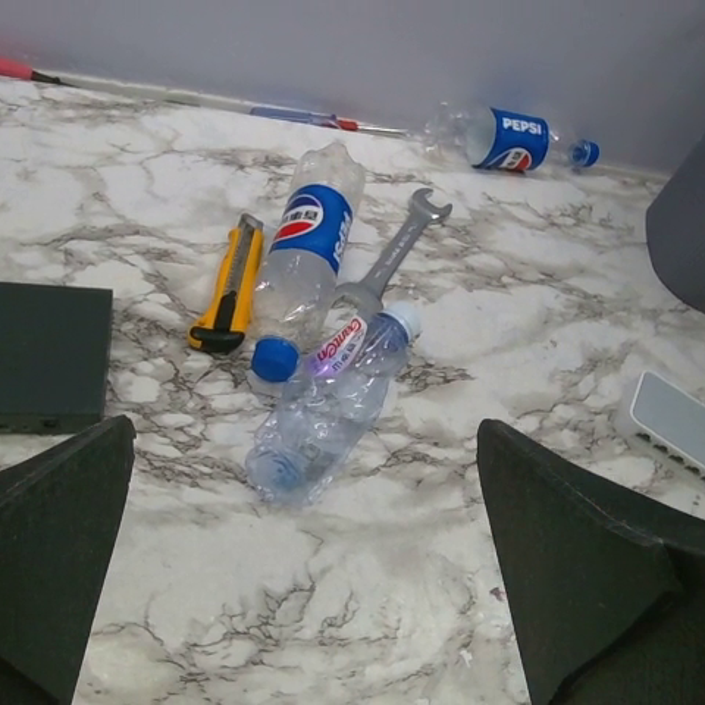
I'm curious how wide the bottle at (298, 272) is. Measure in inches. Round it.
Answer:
~2 inches
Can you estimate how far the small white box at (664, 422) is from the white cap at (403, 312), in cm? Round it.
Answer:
~24 centimetres
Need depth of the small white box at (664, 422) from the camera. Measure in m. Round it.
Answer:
~0.47 metres
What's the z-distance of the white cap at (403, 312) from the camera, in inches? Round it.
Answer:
~17 inches
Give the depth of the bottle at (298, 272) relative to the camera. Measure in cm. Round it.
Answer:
~41 centimetres
